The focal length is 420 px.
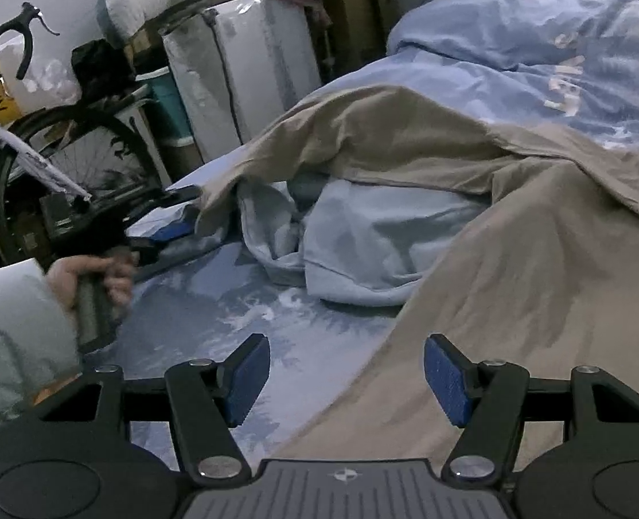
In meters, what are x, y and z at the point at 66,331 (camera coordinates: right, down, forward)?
(-0.250, 0.073, 0.369)

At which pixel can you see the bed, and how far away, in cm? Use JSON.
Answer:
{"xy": [229, 305], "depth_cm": 45.9}

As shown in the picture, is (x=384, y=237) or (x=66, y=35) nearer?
(x=384, y=237)

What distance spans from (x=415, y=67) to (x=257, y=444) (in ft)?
2.783

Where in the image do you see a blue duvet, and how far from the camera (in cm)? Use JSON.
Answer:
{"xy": [602, 42], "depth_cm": 63.0}

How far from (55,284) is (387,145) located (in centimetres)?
40.1

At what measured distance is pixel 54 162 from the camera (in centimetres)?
115.4

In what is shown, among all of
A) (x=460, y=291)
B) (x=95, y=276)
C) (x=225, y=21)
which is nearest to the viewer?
(x=460, y=291)

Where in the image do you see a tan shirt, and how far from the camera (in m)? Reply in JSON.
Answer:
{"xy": [544, 266], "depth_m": 0.341}

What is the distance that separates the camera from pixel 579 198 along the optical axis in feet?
1.184

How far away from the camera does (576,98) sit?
0.626m

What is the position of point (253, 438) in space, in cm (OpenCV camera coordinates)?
(-5.4, 14.3, 32.1)

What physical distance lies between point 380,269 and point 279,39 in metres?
0.953

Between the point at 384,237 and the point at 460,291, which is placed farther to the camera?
the point at 384,237

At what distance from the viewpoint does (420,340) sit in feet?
1.117

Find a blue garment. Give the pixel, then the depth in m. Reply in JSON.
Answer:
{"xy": [367, 237], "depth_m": 0.425}

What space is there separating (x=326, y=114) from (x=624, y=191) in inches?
14.01

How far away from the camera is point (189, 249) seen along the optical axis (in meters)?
0.542

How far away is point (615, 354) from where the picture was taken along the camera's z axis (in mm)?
282

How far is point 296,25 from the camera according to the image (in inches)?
44.09

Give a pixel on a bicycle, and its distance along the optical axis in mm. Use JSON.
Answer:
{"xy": [0, 156], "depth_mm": 969}

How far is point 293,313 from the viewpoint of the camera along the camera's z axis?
1.389ft
